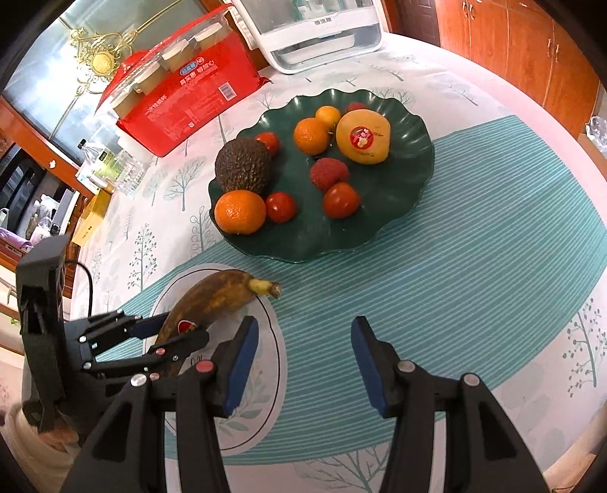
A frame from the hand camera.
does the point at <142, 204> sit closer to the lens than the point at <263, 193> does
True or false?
False.
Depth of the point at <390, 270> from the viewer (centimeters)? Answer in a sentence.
It's roughly 17.1 centimetres from the lens.
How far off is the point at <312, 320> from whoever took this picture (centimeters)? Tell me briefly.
Somewhere near 17.8 centimetres.
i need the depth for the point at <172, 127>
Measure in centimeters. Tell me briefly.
About 35.9 centimetres.
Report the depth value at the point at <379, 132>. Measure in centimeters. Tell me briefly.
Roughly 16.7 centimetres.
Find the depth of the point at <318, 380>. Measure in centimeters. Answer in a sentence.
It's 15.9 centimetres away.
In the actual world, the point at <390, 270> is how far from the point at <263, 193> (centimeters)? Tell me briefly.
Best guess: 14.7 centimetres.
